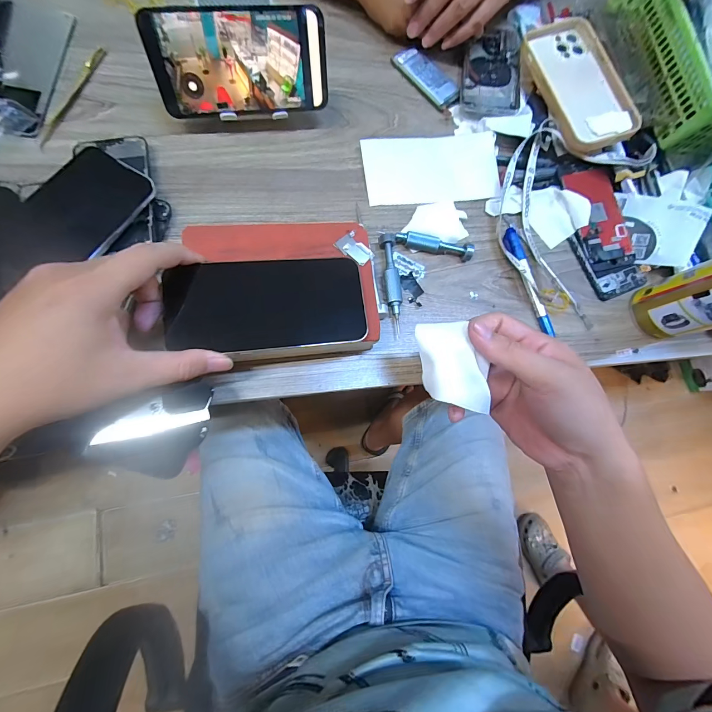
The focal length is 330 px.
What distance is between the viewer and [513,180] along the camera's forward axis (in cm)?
38.2

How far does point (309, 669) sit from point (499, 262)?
1.487 ft

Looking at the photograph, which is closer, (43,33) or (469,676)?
(469,676)

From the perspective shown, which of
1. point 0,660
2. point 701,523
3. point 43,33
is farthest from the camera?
point 701,523

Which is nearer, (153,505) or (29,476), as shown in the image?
(29,476)

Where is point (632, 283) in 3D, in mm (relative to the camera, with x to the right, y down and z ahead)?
(316, -82, 378)

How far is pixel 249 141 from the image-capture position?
13.83 inches

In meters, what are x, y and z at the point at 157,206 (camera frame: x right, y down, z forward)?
(-0.186, -0.140, 0.311)

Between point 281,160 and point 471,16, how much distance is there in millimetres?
265

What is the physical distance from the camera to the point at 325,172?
0.359 metres

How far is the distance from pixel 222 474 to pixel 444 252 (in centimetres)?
38.5

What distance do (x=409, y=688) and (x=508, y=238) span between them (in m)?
0.420

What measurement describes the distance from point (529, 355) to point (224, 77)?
0.366 metres

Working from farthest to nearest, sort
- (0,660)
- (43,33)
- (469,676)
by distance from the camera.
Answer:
(0,660)
(43,33)
(469,676)

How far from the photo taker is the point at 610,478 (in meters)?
0.244

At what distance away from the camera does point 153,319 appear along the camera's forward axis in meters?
0.258

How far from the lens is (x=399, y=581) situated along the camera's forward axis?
40.4cm

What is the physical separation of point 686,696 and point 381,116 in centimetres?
59.1

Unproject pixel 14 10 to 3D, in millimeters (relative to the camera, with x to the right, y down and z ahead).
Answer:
(-347, -351, 336)

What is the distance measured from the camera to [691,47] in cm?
38.0

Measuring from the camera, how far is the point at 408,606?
1.228 ft

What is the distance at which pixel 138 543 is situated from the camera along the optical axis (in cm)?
97.1
